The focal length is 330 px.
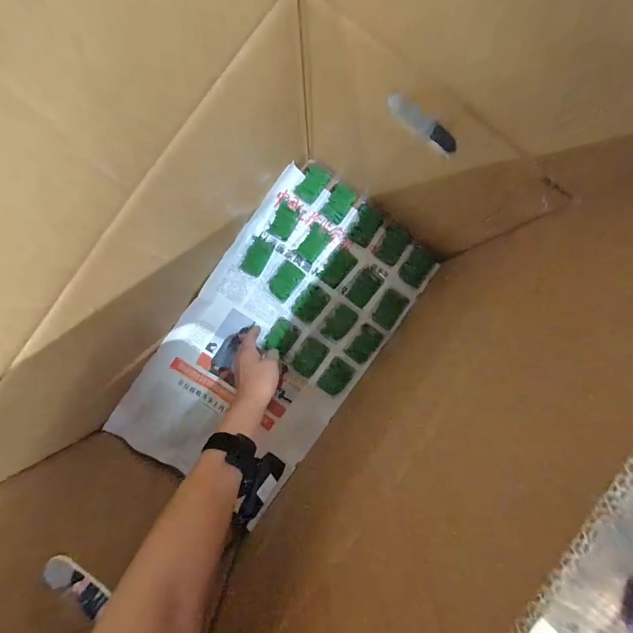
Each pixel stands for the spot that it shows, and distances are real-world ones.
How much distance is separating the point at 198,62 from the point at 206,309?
14.85 inches

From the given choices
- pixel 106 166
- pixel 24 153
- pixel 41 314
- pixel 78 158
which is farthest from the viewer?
pixel 41 314

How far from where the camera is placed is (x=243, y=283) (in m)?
0.570

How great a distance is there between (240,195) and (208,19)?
229 millimetres

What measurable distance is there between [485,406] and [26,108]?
2.047 feet

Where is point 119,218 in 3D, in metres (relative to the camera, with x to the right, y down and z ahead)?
(-0.167, -0.083, 0.279)

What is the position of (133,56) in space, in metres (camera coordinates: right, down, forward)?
(-0.115, -0.164, 0.208)

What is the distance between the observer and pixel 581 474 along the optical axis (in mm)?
418

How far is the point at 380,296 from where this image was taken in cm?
55.4

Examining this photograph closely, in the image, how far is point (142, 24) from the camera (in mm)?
202

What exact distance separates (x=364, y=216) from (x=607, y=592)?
59.9 centimetres

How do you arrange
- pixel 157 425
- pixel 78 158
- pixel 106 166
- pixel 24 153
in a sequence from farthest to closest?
pixel 157 425, pixel 106 166, pixel 78 158, pixel 24 153

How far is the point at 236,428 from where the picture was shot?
40.2 centimetres

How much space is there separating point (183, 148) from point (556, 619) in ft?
2.243

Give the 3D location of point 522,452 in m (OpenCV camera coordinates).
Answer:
(0.304, 0.201, 0.484)

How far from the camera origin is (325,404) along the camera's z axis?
0.574 m

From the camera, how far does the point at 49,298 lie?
0.879ft

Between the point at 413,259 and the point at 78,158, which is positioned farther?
the point at 413,259

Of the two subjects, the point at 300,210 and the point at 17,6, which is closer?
the point at 17,6

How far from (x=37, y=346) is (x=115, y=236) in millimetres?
120

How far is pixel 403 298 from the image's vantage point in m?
0.551

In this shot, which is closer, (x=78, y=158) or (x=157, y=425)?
(x=78, y=158)

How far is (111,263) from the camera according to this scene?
304 millimetres
